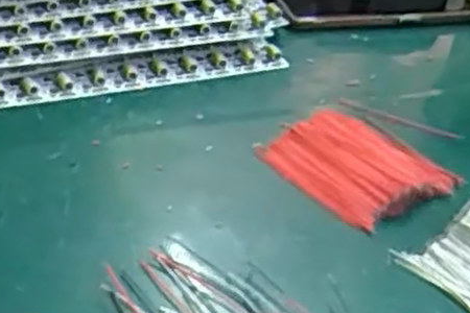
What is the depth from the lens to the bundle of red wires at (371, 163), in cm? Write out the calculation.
Edge pixels: (257, 149), (459, 182)
Real span across the view ≈ 12.2 cm
Span in pixels = √((459 - 257)² + (182 - 149)²) = 205 px
Focal length ≈ 800 px
Depth = focal length · real span / span in pixels = 800 · 12.2 / 205 = 47.6 cm
